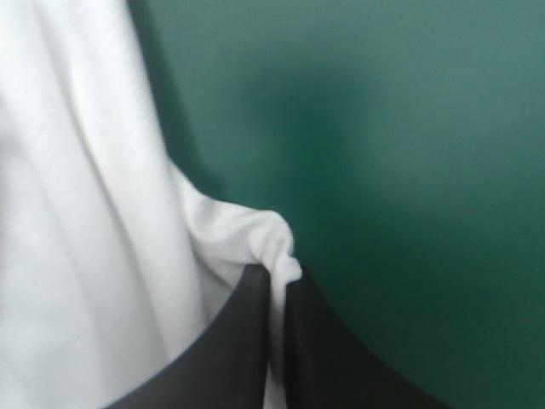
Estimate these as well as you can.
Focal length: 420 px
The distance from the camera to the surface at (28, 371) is 0.138 m.
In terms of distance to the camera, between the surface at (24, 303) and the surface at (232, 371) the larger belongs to the surface at (24, 303).
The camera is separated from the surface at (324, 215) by 0.121 m.
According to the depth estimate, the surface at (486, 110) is 0.110 m from the camera.
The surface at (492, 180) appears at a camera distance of 0.114 m.
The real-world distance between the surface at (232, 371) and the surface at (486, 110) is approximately 0.089 m.
